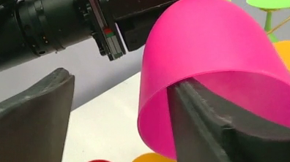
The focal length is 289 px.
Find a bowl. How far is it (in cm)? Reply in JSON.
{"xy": [214, 57], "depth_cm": 12.6}
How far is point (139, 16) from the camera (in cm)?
23.3
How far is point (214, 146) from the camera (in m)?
0.08
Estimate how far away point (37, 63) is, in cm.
70.6
